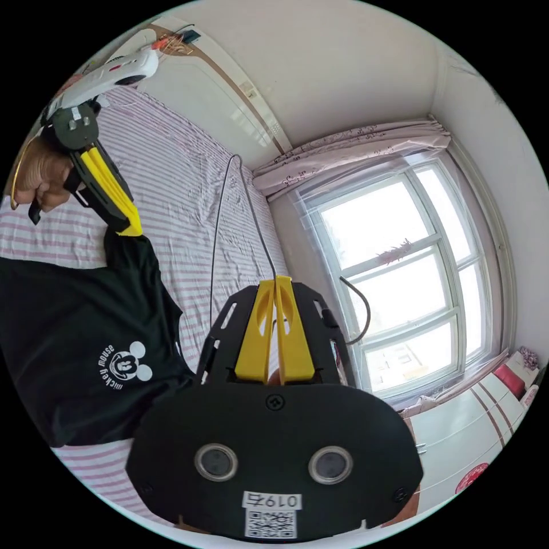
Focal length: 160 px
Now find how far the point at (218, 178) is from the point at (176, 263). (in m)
about 0.832 meters
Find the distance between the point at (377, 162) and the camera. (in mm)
about 1433 millimeters
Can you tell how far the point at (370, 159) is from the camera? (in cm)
about 142.2 centimeters
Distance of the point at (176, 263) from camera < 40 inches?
yes
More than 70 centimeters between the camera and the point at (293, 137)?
yes
